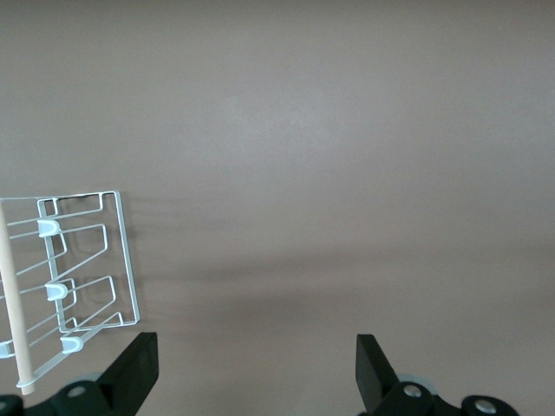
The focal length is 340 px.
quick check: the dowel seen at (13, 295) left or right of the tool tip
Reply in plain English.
To reach the dowel seen at (13, 295), the hand has to go left.

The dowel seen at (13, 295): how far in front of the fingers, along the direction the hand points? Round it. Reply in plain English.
The along-axis distance from the fingertips to the dowel seen at (13, 295) works out to 0.22 metres.

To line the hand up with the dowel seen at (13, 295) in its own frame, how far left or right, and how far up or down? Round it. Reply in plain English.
The sideways and vertical offset from the gripper's axis to the dowel seen at (13, 295) is 0.30 metres to the left and 0.06 metres down.

